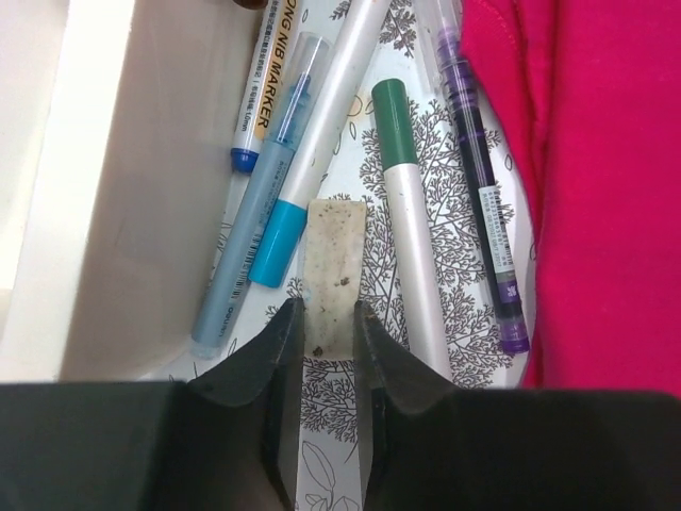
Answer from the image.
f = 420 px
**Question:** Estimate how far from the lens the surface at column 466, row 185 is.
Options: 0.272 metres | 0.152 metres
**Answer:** 0.152 metres

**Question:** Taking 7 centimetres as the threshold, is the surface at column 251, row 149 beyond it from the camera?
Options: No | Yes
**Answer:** Yes

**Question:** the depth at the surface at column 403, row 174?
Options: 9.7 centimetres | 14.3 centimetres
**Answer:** 14.3 centimetres

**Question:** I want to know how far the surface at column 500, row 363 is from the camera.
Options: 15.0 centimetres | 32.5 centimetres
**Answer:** 15.0 centimetres

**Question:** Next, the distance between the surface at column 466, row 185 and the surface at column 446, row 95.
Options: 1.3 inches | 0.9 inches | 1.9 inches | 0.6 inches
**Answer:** 1.3 inches

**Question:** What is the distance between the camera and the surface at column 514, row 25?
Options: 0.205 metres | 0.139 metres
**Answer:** 0.139 metres

